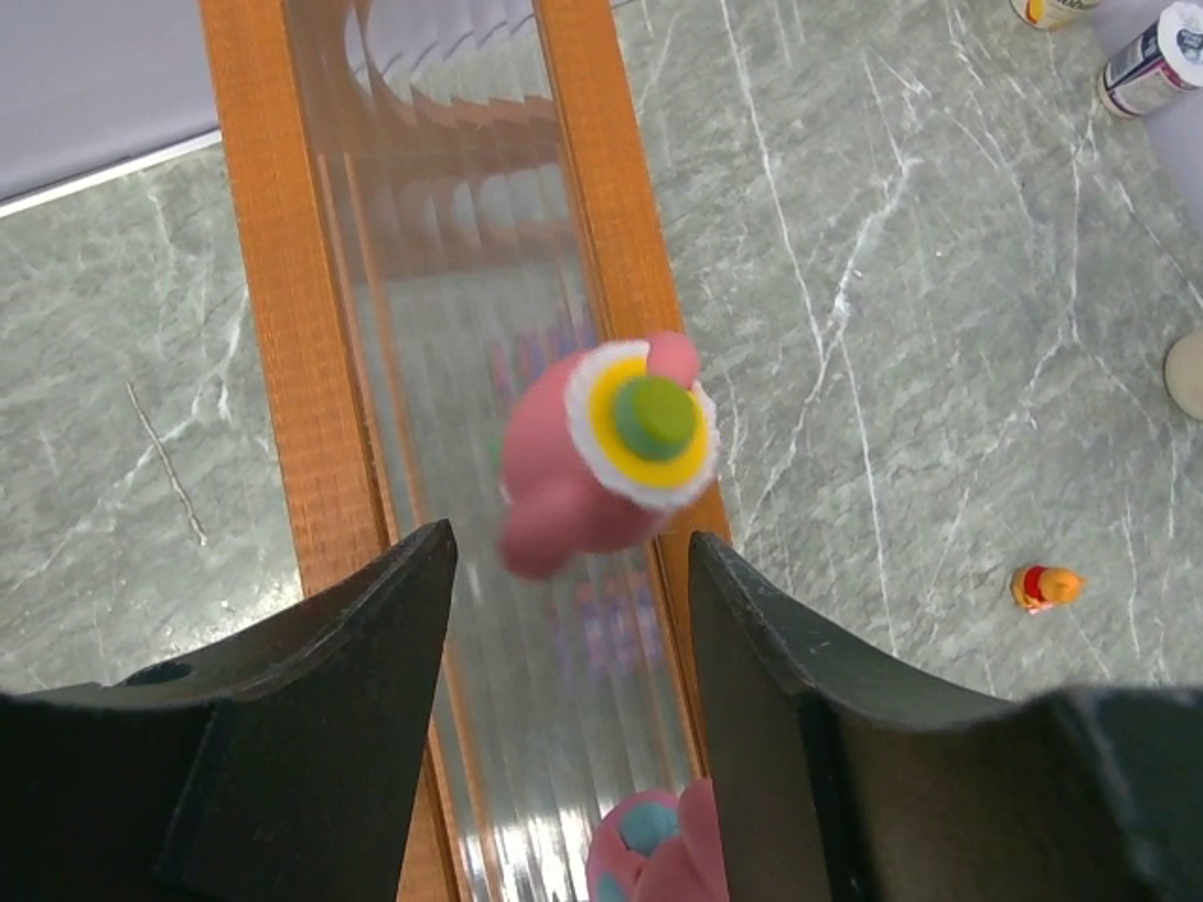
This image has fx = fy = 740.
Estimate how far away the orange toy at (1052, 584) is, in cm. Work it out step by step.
Real size ≈ 4.6 cm
Edge pixels: (1013, 595), (1078, 577)
Apparent size = sqrt((1078 - 1013)^2 + (595 - 577)^2) = 67 px
Distance = focal length * real size / apparent size = 740 * 4.6 / 67 = 50.8 cm
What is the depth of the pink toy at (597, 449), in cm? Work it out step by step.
Real size ≈ 3.7 cm
Edge pixels: (567, 358), (629, 545)
Apparent size = sqrt((629 - 567)^2 + (545 - 358)^2) = 197 px
Distance = focal length * real size / apparent size = 740 * 3.7 / 197 = 13.9 cm
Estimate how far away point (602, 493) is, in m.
0.131
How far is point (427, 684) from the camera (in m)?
0.130
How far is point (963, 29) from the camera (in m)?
0.613
